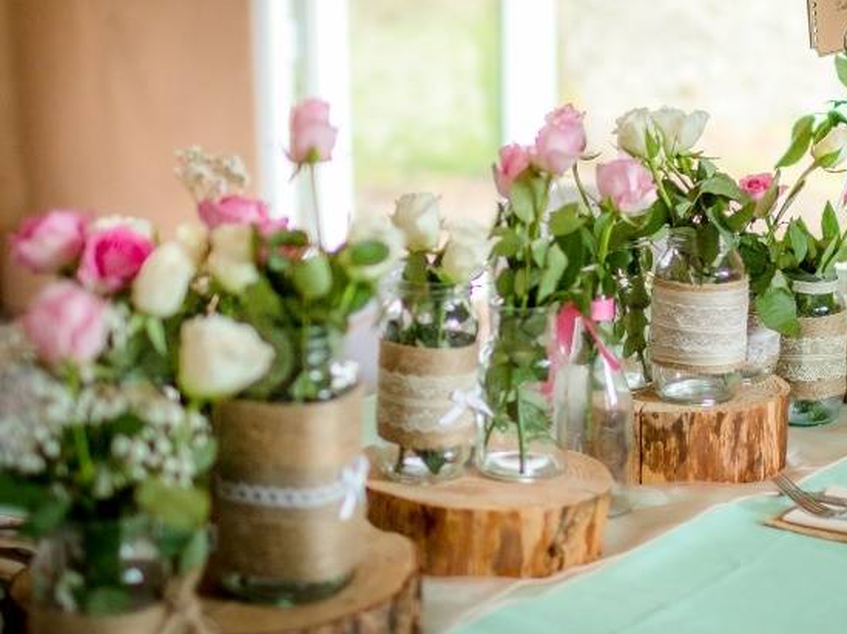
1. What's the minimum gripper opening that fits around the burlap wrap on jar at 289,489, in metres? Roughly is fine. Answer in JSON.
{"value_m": 0.1}
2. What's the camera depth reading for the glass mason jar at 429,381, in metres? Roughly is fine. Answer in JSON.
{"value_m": 1.7}
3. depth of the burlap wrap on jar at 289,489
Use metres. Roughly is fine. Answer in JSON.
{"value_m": 1.5}
